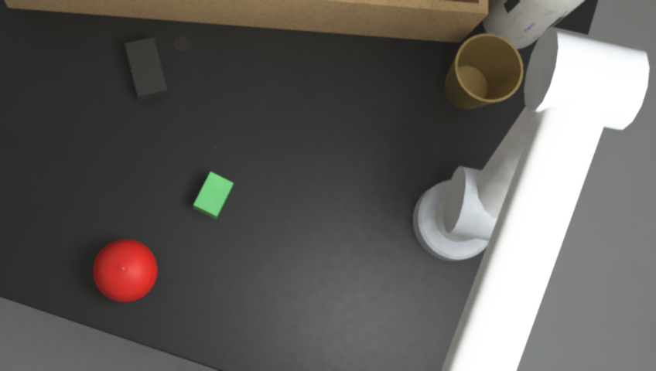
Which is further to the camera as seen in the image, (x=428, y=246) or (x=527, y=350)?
(x=527, y=350)

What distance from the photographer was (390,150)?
1.227m

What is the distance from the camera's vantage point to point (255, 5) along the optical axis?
44.92 inches

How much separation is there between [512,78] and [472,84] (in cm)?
7.8

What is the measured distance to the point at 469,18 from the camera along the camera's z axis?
3.836 ft

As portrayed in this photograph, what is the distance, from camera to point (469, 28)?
1.208 meters

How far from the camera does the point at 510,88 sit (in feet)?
3.877

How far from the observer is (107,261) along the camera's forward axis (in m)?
1.085

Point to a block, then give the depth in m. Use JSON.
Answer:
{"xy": [213, 195], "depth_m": 1.146}

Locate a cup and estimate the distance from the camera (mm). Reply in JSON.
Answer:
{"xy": [483, 72], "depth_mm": 1254}

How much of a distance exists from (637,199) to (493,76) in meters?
1.048

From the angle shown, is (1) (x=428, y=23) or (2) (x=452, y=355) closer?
(2) (x=452, y=355)

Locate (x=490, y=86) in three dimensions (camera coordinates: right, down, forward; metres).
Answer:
(0.221, -0.136, 1.250)

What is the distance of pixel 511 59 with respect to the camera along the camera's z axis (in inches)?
46.71

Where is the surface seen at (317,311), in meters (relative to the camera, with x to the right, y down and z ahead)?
(-0.013, 0.163, 1.180)

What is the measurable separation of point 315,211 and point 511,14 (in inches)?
14.19

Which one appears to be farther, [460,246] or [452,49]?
[452,49]

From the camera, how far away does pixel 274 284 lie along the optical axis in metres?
1.176

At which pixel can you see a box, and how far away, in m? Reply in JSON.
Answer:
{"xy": [146, 69], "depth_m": 1.165}

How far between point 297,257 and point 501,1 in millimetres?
428
